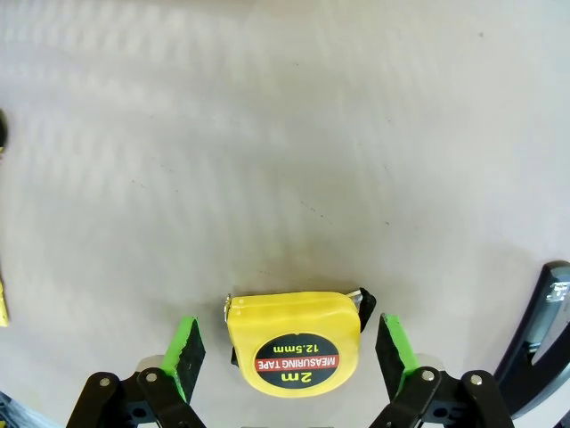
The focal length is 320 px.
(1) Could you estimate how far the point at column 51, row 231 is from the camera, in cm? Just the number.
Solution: 15.2
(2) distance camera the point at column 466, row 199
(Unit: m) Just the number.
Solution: 0.125
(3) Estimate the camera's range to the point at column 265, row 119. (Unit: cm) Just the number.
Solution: 12.2
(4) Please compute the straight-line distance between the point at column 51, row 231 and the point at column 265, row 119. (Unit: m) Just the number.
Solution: 0.134
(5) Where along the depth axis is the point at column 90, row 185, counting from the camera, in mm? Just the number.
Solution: 139
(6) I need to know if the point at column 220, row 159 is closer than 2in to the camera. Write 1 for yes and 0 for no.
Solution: 0
